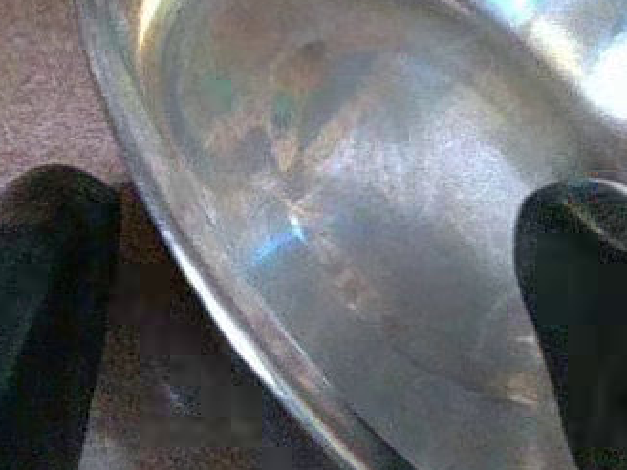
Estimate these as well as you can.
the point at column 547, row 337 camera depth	9.9 centimetres
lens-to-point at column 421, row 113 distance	17.2 centimetres
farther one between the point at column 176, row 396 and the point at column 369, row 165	the point at column 369, row 165
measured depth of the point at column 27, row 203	8.2 centimetres
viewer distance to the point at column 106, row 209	8.8 centimetres
